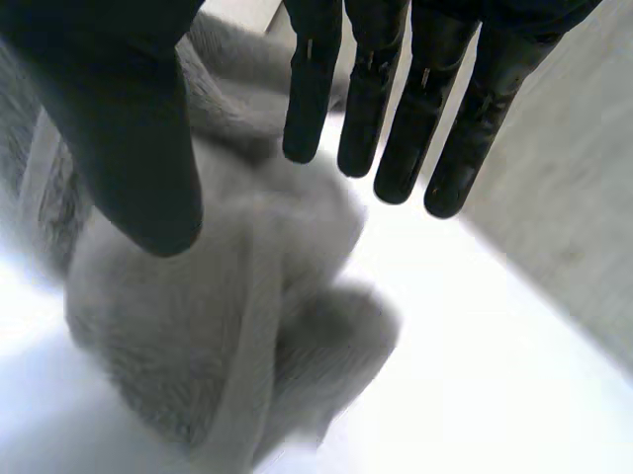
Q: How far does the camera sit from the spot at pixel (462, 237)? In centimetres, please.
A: 59.5 cm
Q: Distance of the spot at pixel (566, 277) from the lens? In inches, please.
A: 23.6 in
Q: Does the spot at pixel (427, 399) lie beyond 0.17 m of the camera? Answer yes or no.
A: yes
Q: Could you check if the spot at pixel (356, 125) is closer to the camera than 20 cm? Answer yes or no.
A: yes
